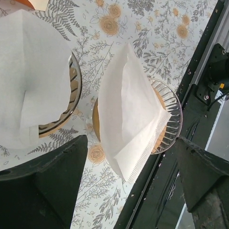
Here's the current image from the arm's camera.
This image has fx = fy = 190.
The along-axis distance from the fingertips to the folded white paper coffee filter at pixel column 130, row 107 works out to 4.4 centimetres.
